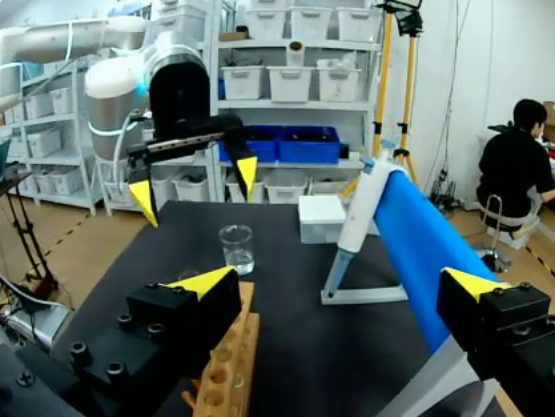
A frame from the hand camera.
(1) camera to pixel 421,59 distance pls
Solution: ~6.4 feet.
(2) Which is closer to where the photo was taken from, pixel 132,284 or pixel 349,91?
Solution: Pixel 132,284.
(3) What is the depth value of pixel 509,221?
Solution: ~4.1 feet.
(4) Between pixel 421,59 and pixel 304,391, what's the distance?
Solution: ~8.3 feet.
